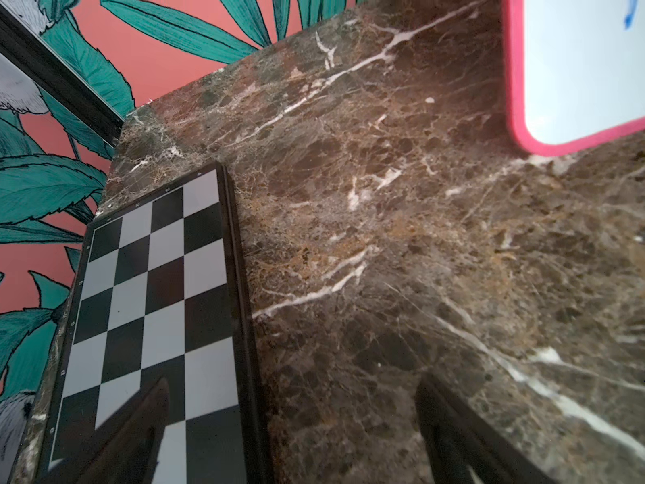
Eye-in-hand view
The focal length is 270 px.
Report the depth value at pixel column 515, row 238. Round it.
approx. 16 cm
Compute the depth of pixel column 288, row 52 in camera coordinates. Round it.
approx. 31 cm
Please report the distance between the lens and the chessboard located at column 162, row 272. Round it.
approx. 18 cm
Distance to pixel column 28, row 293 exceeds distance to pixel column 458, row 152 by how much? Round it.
approx. 6 cm
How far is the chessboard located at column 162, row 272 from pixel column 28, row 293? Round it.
approx. 22 cm
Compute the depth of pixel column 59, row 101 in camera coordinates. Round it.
approx. 33 cm
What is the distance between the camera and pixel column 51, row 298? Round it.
approx. 28 cm
